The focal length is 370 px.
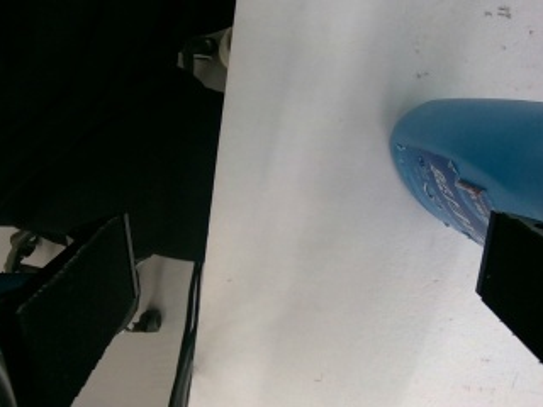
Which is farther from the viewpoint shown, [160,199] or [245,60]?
[160,199]

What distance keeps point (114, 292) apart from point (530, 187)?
104 millimetres

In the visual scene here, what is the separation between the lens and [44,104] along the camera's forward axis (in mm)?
290

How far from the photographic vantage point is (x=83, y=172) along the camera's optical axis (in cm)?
35.0

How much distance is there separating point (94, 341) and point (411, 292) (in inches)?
9.45

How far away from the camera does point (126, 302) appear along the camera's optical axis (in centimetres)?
9.4

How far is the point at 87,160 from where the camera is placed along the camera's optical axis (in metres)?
0.35

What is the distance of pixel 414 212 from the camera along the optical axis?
256 millimetres

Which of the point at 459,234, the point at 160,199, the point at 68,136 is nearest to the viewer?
the point at 459,234

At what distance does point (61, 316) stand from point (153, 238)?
0.33 metres

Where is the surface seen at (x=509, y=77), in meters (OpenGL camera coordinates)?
(0.151, 0.080, -0.234)

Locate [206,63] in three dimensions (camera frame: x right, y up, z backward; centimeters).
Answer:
(-15.1, 32.3, -84.6)

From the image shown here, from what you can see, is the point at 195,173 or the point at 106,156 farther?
the point at 195,173

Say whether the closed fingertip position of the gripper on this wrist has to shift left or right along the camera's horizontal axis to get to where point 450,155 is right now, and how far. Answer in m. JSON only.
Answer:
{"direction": "right", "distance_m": 0.069}

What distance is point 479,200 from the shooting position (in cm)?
14.5

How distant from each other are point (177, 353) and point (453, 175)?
3.318ft

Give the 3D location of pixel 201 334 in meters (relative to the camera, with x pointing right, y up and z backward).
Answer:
(-0.055, -0.102, -0.286)

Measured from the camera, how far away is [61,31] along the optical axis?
0.26m

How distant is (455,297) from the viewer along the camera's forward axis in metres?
0.27

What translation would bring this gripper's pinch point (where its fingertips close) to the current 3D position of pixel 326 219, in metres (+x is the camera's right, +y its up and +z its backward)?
(0.031, -0.005, -0.147)

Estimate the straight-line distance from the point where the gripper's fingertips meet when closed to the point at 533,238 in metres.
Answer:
0.06

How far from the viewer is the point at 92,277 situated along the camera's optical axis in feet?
0.26

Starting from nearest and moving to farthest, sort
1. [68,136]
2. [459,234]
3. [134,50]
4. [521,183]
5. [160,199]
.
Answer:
[521,183]
[459,234]
[134,50]
[68,136]
[160,199]

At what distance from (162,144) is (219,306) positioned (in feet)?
0.57

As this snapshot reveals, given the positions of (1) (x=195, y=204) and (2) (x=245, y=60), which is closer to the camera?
(2) (x=245, y=60)

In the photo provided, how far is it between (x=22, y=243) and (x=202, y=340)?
2.494 feet

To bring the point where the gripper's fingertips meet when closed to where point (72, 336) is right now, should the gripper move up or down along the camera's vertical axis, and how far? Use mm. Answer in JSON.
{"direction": "down", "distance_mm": 20}
